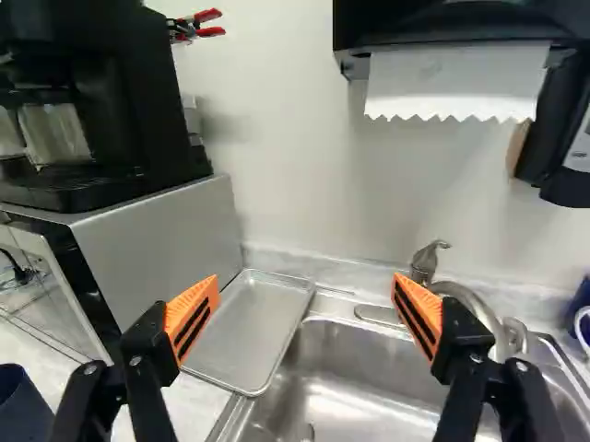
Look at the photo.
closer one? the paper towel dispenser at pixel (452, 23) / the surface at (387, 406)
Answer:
The paper towel dispenser at pixel (452, 23)
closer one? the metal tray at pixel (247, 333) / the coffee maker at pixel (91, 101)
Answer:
The coffee maker
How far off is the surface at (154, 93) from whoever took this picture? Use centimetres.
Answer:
36.9 cm
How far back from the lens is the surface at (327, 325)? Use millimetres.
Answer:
531 mm
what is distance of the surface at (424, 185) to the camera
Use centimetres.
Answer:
49.1 cm
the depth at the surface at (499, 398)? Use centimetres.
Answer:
10.2 cm
